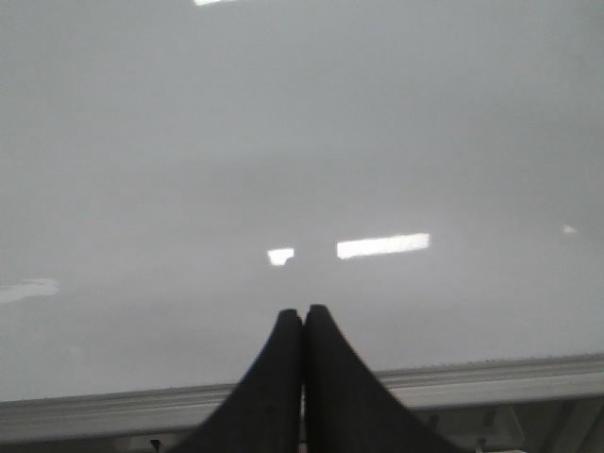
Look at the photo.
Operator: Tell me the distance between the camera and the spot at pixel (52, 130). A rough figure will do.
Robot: about 0.23 m
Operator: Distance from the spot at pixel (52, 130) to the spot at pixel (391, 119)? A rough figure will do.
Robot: about 0.17 m
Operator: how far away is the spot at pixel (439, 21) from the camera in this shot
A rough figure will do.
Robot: about 0.23 m
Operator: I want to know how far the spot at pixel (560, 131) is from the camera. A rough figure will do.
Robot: about 0.23 m
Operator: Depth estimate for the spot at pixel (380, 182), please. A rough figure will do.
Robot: about 0.23 m
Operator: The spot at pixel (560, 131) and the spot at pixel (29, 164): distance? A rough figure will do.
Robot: about 0.26 m
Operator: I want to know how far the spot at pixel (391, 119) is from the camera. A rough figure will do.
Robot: about 0.23 m
